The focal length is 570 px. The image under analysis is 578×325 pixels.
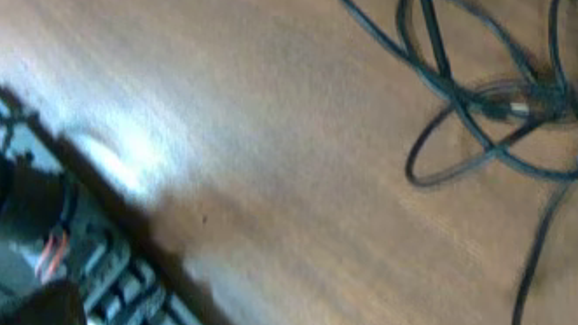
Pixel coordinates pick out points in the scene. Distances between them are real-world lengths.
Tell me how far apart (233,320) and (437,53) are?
0.820 ft

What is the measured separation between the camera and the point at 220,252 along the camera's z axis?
456mm

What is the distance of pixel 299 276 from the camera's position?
16.58 inches

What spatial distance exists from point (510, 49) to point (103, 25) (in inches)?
16.00

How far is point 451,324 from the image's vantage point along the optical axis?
0.364 metres

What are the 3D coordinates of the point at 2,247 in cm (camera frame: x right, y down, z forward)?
(-24.7, 7.2, 54.2)

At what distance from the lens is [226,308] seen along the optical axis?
440 mm

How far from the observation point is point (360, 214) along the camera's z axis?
41.4 cm

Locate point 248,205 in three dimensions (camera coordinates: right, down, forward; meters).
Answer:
(-0.029, 0.032, 0.457)

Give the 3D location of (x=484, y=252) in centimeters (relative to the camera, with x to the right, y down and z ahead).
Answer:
(12.9, 5.9, 36.7)

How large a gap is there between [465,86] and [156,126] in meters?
0.274

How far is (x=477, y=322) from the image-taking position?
1.173 feet

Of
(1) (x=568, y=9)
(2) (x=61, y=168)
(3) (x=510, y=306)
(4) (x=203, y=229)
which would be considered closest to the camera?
(3) (x=510, y=306)

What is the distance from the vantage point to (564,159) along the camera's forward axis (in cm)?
35.9

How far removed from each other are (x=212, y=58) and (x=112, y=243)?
177 mm

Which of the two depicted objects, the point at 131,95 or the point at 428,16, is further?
the point at 131,95

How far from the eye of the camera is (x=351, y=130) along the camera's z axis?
436mm

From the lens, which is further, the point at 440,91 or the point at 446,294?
the point at 440,91

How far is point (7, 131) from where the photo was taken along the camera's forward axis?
56.0 centimetres

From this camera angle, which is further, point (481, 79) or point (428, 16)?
point (428, 16)

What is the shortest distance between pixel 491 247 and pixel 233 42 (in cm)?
28.7

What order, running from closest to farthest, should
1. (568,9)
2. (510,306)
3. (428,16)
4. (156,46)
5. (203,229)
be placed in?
(510,306) → (568,9) → (428,16) → (203,229) → (156,46)

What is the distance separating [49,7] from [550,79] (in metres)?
0.527
